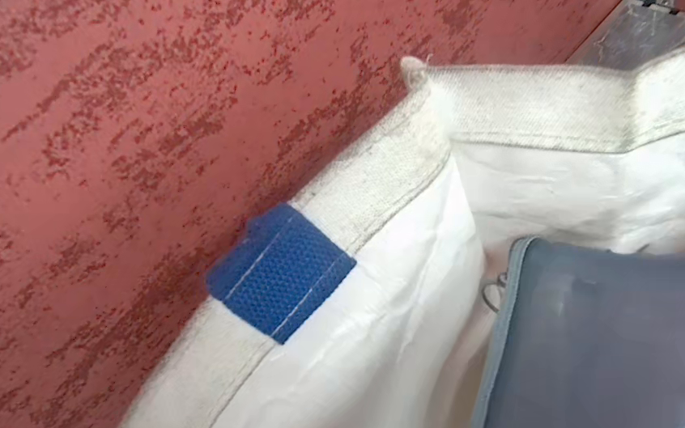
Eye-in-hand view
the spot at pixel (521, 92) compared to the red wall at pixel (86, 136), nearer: The spot at pixel (521, 92)
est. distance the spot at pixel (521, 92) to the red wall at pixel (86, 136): 21.2 cm
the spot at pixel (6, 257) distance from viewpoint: 29.0 cm
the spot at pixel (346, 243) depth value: 19.7 cm
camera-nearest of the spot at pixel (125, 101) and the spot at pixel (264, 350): The spot at pixel (264, 350)
